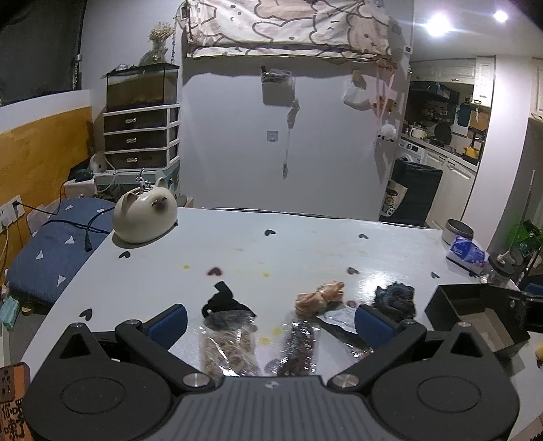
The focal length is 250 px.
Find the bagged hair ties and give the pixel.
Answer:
(228, 346)

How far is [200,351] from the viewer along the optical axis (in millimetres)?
339

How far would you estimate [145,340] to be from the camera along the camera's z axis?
0.256ft

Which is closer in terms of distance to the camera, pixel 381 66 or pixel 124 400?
pixel 124 400

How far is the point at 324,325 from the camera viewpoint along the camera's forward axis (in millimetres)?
408

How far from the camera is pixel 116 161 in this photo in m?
0.965

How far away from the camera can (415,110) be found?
274.5 centimetres

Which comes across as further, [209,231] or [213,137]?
[213,137]

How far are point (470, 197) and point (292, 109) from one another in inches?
68.30

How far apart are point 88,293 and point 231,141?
101.9cm

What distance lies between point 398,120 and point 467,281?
0.952 meters

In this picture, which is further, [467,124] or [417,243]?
[467,124]

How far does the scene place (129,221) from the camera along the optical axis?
50.9 centimetres

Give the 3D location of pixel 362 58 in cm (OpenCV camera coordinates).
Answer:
(43.6, -90.4, 89.4)

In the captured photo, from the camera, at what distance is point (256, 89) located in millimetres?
1031

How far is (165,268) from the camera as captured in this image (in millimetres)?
489

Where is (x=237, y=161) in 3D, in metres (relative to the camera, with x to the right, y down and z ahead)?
(-0.174, -0.445, 1.239)

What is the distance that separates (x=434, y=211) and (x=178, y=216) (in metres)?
2.541
